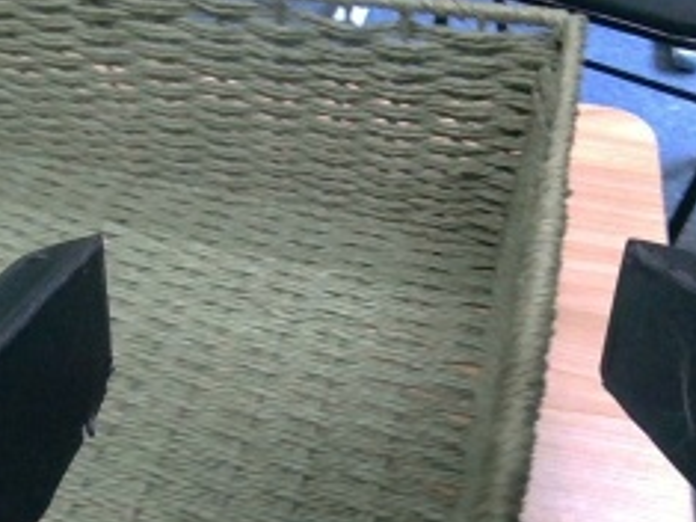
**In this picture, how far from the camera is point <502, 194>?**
Somewhere near 277 millimetres.

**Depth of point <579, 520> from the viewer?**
I'd say 231 millimetres.

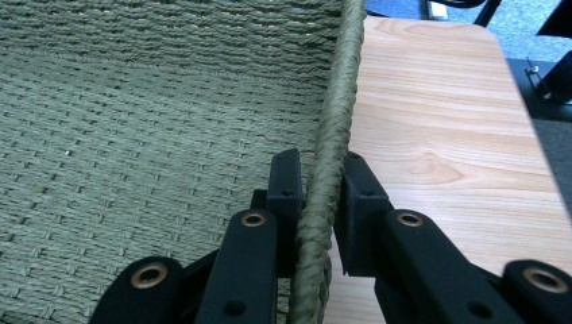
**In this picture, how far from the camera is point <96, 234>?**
Somewhere near 176 millimetres.

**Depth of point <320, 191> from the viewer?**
I'd say 79 millimetres.

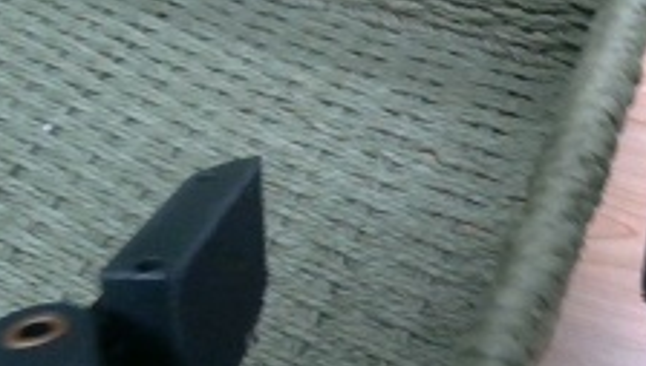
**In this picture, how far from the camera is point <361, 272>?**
Somewhere near 195 millimetres.

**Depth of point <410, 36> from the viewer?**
I'd say 252 millimetres.

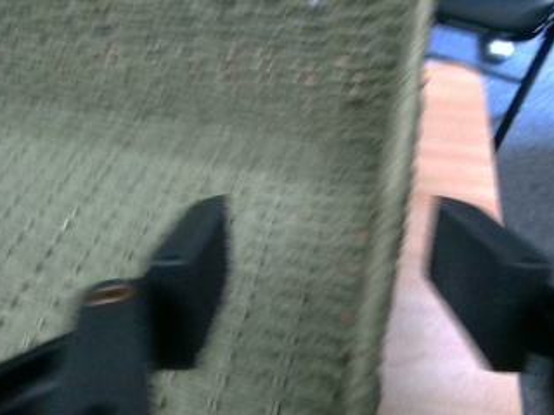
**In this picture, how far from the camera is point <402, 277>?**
Somewhere near 204 millimetres.

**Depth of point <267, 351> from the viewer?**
I'd say 184 millimetres.

